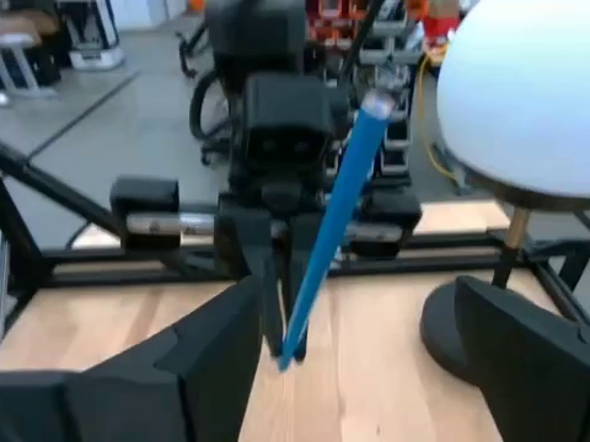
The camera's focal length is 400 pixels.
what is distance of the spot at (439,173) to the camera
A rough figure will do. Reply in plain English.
The estimated depth of the spot at (439,173) from the camera is 239 centimetres.
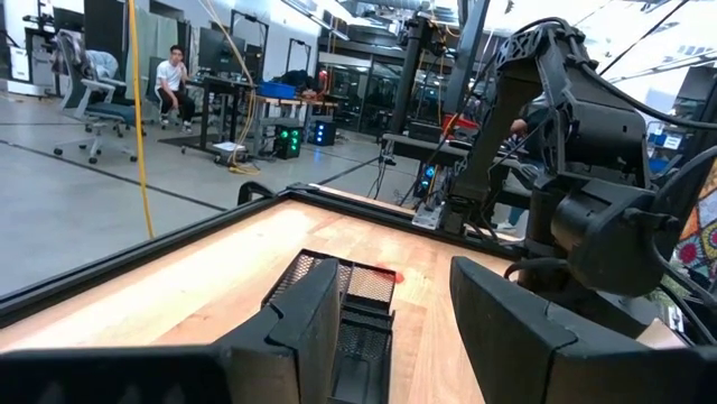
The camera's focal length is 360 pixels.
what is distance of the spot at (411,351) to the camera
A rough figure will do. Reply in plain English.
The estimated depth of the spot at (411,351) from the camera is 39 centimetres.
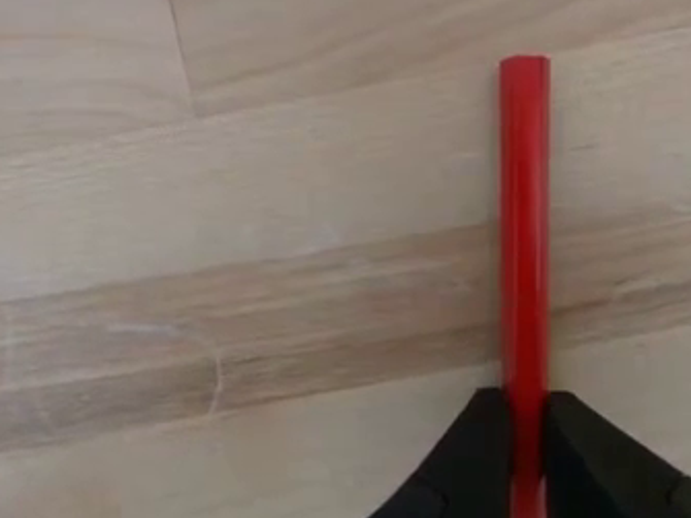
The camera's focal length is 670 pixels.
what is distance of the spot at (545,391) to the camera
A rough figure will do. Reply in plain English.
The estimated depth of the spot at (545,391) from the camera is 10 centimetres.
